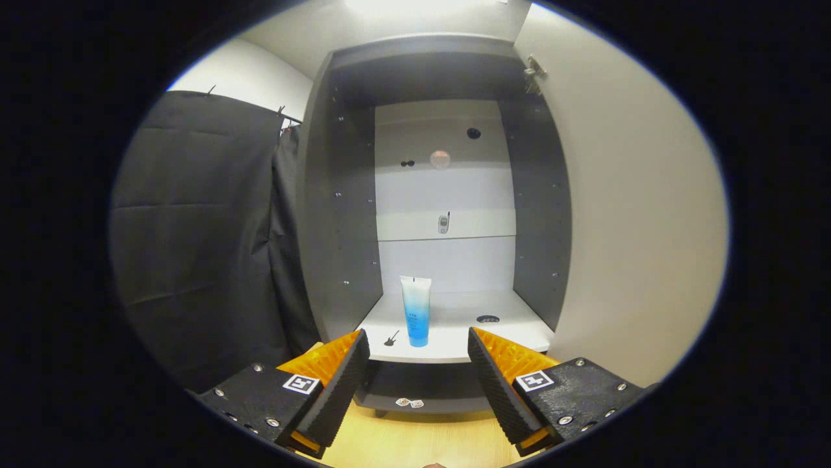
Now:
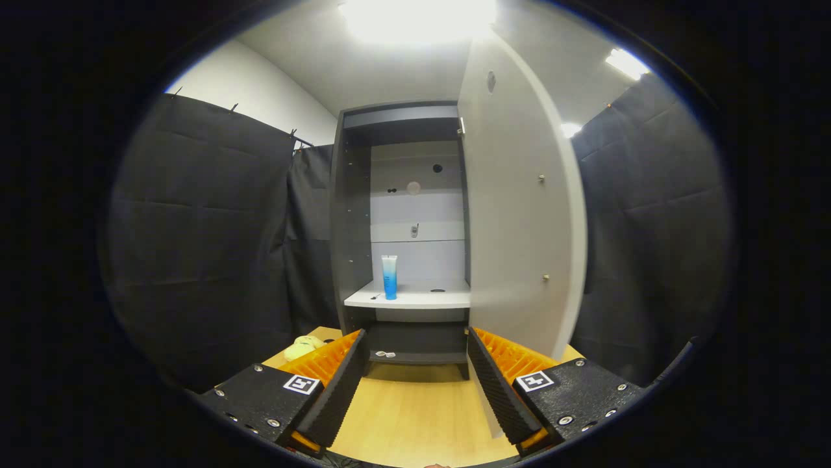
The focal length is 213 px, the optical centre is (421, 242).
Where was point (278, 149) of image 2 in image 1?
[261, 128]
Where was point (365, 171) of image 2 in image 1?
[366, 138]
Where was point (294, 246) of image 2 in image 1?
[281, 243]
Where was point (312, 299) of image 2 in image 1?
[306, 306]
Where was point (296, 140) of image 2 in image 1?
[284, 118]
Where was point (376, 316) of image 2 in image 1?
hidden
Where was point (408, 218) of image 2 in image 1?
[434, 204]
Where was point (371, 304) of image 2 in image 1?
[391, 357]
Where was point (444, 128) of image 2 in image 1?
[486, 76]
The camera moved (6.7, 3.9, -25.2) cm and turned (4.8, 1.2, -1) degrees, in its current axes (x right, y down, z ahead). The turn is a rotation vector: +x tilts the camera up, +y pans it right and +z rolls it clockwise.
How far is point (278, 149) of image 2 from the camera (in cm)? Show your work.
In image 1: (261, 128)
Lens distortion: too large to triangulate
Depth by eye ≈ 100.3 cm
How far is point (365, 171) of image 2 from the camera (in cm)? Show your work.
In image 1: (366, 138)
Lens distortion: too large to triangulate
Depth by eye ≈ 70.8 cm
